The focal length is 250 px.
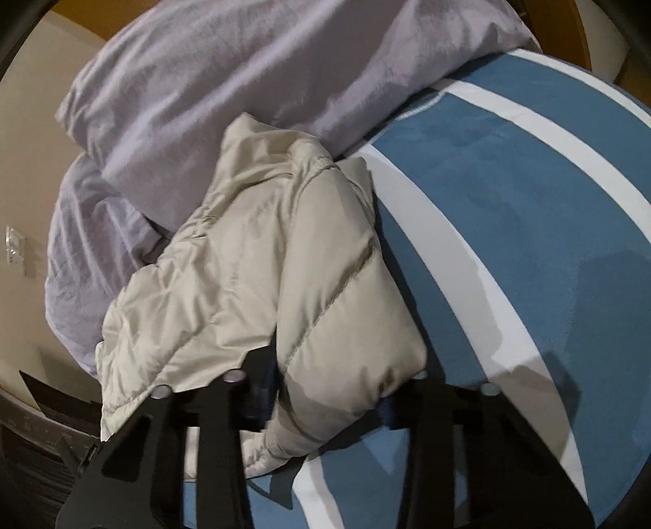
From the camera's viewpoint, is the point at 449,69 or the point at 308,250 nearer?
the point at 308,250

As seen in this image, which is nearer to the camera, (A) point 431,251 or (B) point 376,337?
(B) point 376,337

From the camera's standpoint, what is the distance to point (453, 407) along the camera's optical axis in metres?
0.06

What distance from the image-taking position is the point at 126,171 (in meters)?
0.20

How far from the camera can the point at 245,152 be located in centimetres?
17.7

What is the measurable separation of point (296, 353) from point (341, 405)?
2.7cm

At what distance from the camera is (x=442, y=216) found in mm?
140

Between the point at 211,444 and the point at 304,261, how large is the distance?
7.9cm

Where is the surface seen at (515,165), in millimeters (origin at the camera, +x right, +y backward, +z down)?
(125, -118, -65)

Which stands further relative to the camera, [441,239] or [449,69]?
[449,69]

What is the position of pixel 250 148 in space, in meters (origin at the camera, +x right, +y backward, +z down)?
(-0.058, -0.176, -0.091)

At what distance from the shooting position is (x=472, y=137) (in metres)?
0.15

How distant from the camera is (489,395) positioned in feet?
0.20

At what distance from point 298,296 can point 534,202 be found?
0.14 meters

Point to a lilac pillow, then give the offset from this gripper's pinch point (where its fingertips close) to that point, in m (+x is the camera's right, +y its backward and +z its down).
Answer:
[244, 69], offset (-0.071, -0.033, -0.207)

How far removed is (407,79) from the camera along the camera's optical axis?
0.597ft

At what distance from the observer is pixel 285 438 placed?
0.296ft
